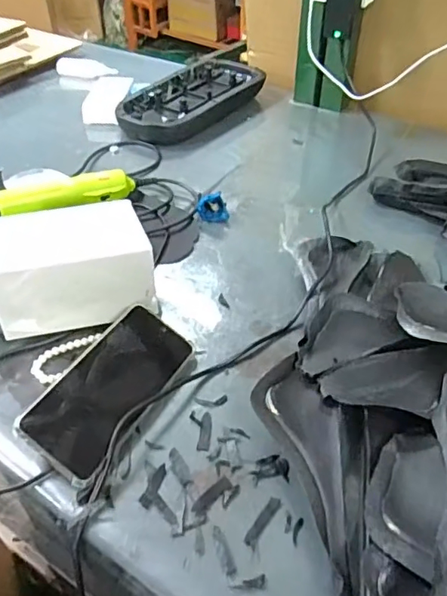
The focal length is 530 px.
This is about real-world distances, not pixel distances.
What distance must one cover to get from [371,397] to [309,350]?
7.2cm

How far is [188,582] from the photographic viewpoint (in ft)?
1.262

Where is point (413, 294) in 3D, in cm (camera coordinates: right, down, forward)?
(19.5, -0.4, 55.6)

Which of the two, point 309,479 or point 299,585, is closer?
point 299,585

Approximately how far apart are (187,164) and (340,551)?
1.916 feet

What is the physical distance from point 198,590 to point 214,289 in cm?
30.9

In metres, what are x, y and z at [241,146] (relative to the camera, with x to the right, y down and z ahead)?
(0.030, -0.247, 0.862)

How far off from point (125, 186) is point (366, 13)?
0.510 m

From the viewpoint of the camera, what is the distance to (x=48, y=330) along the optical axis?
0.547 meters

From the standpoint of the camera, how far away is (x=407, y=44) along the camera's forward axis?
0.863 m

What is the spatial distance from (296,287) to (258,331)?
8.3 centimetres

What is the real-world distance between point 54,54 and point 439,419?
3.405 ft

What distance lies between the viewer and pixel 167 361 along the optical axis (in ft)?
1.684

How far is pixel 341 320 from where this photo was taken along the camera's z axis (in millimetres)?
526

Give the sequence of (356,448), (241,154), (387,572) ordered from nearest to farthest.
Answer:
(387,572)
(356,448)
(241,154)

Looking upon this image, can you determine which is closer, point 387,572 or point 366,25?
point 387,572

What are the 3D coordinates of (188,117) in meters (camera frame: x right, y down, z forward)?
(-0.057, -0.294, 0.856)

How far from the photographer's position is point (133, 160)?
81.2 centimetres

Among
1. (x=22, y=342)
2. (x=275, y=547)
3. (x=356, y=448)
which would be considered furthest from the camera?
(x=22, y=342)

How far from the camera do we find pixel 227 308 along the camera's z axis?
580mm

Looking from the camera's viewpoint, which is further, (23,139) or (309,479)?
(23,139)

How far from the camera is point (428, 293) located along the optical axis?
552 millimetres

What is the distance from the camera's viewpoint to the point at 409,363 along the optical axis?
490 mm
